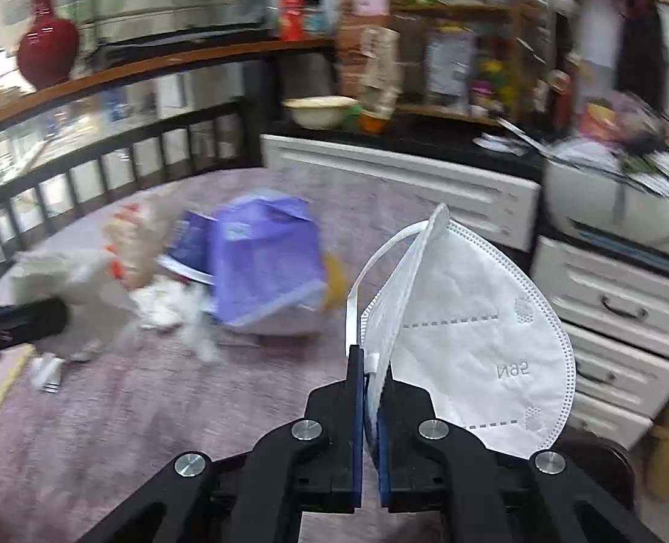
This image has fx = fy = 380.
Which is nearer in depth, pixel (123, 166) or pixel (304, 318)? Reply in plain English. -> Pixel (304, 318) is nearer.
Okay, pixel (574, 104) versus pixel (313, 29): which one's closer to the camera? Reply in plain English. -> Pixel (574, 104) is nearer the lens.
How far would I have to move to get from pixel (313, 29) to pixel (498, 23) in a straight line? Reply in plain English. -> 63.6 cm or so.
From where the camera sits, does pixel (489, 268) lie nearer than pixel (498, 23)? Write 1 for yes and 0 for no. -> 1
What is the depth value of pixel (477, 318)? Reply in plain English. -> Looks like 13.8 cm.
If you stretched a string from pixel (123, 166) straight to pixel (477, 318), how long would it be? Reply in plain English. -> Looks like 156.7 cm.
